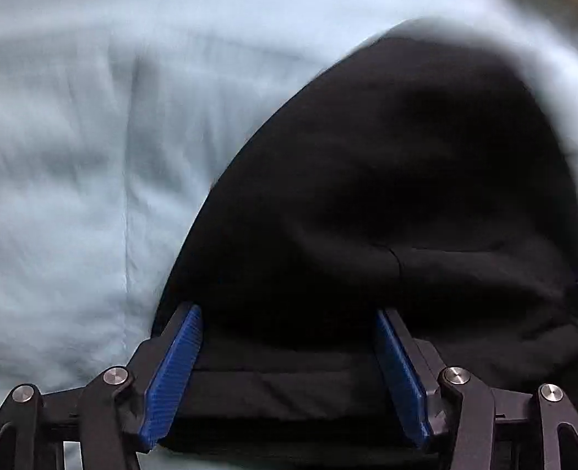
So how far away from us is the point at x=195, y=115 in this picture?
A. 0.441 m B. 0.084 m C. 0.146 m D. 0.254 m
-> C. 0.146 m
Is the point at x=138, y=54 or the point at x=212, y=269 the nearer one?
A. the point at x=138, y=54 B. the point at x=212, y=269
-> B. the point at x=212, y=269
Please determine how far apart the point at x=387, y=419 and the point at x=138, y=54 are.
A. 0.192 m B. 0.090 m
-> A. 0.192 m
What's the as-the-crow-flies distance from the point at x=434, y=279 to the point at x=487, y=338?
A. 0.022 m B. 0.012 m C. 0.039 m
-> C. 0.039 m
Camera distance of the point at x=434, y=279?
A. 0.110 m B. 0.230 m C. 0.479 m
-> A. 0.110 m
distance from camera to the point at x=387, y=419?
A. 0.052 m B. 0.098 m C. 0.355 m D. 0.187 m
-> B. 0.098 m
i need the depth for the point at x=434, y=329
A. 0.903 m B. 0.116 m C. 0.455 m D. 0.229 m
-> B. 0.116 m
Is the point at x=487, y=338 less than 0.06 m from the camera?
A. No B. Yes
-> A. No
